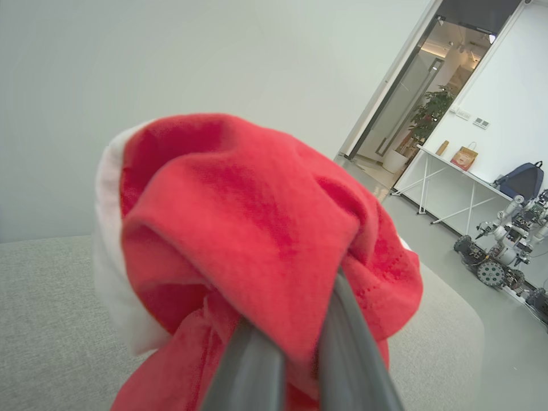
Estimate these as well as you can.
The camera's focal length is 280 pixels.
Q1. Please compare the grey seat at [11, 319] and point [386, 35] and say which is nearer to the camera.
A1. The grey seat at [11, 319]

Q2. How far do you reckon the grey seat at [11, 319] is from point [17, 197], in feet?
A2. Roughly 1.3ft

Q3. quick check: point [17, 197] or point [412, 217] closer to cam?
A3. Point [17, 197]

